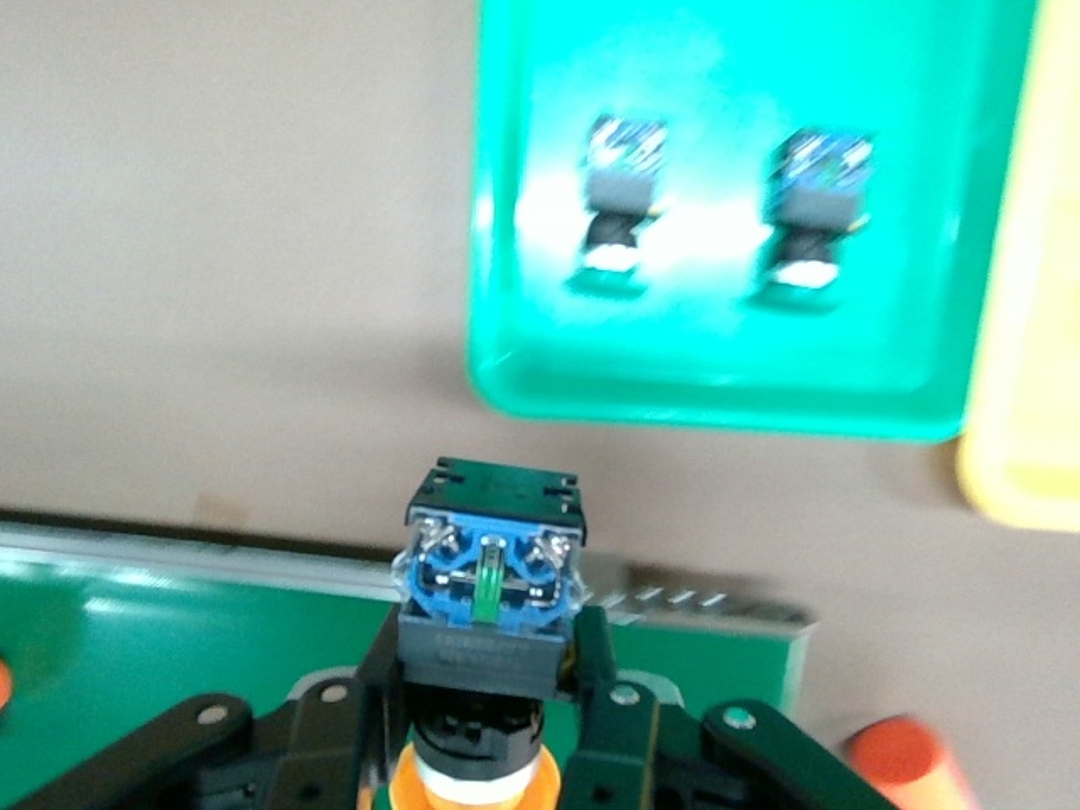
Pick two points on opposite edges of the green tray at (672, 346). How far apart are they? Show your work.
True span: about 24.0 cm
Opposite edges: (474, 201), (995, 221)
Span in pixels = sqrt((995 - 474)^2 + (221 - 201)^2) = 521 px
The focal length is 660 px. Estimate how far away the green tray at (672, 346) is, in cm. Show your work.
Depth = focal length * true span / span in pixels = 660 * 24.0 / 521 = 30.4 cm
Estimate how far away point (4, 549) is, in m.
0.299
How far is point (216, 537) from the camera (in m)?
0.363
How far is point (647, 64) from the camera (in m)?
0.308
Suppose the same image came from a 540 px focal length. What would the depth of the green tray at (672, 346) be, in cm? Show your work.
Depth = focal length * true span / span in pixels = 540 * 24.0 / 521 = 24.9 cm
